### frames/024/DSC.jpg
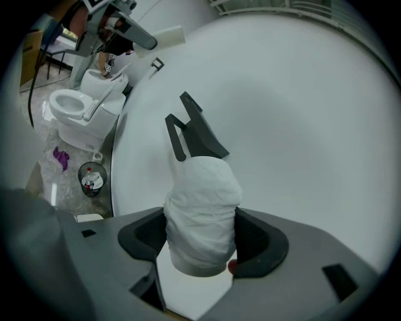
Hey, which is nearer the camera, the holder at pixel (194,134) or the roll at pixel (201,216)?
the roll
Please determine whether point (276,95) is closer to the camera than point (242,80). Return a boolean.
true
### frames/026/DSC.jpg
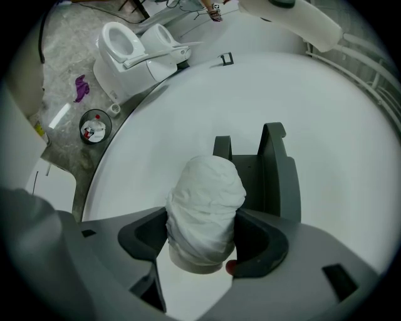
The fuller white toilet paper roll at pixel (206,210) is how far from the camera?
72 mm
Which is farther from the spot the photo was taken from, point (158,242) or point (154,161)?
point (154,161)
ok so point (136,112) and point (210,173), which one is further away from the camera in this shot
point (136,112)
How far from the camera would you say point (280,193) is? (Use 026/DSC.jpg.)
71 mm
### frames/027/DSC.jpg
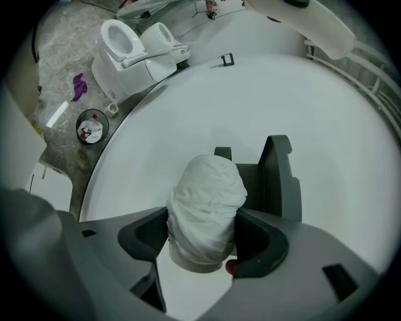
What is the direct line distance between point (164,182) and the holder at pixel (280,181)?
245 mm
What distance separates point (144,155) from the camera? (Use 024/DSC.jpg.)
438 mm
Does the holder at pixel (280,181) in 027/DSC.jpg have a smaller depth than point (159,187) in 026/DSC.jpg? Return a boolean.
true
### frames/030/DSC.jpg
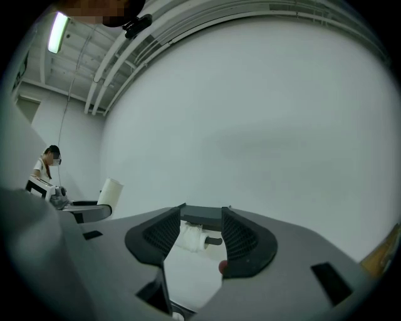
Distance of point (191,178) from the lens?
342 mm
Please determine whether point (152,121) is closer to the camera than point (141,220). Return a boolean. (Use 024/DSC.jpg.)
false
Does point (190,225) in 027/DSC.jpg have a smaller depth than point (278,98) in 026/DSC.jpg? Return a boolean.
true
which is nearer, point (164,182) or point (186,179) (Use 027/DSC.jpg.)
point (186,179)
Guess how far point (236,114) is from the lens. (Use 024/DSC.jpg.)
219 mm
